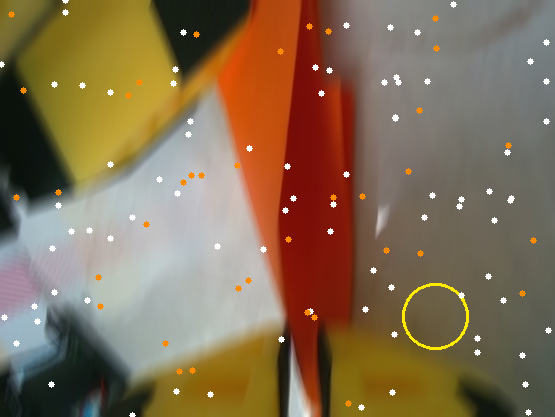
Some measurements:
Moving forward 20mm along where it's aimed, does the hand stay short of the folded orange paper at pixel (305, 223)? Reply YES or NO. NO
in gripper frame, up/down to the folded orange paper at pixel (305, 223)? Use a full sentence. Seen from the wrist camera, the folded orange paper at pixel (305, 223) sits off the gripper axis vertically, at 30mm up.
